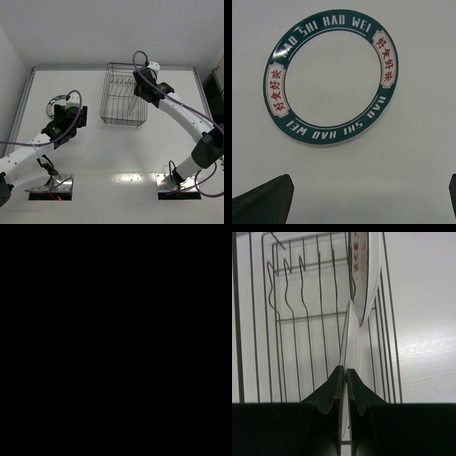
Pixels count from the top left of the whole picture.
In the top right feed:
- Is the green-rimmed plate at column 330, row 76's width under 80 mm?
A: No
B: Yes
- A
